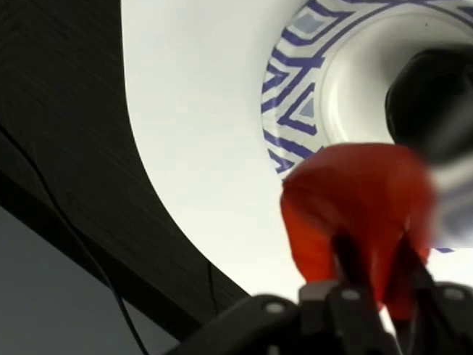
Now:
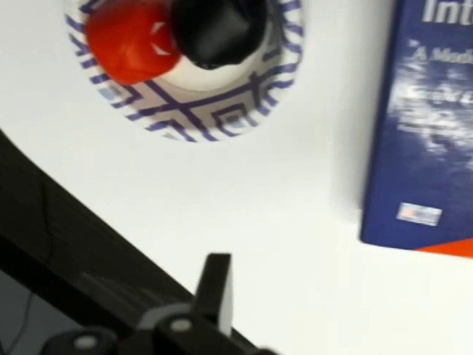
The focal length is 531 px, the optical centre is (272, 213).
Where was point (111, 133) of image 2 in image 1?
hidden
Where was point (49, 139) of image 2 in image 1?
[234, 243]
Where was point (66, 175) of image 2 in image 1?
[250, 280]
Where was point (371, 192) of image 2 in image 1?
out of view
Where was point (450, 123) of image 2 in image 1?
out of view
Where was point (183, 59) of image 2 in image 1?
hidden
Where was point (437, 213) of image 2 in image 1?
out of view
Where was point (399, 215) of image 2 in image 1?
out of view
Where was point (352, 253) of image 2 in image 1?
out of view
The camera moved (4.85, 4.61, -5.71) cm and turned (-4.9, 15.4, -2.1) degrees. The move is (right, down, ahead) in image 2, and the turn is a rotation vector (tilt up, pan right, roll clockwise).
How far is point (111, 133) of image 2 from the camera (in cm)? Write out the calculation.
Match in image 1: hidden, so can't triangulate
Depth ≈ 41.9 cm
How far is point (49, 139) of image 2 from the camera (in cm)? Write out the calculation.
Match in image 1: (234, 243)
Lens distortion: small
Without the rotation = (234, 243) rotated by (4.9, -15.4, 2.1) degrees = (84, 193)
Parallax in y = 193 − 139 = 54 px
Pixels from centre = 193 − 213 = -20 px
Depth = (focal length × move down − pixels from centre × move ahead) / parallax = (531 × 4.61 − (-20) × (-5.71)) / 54 = (2447.91 − 114.2) / 54 = 2333.71 / 54 = 43.2 cm
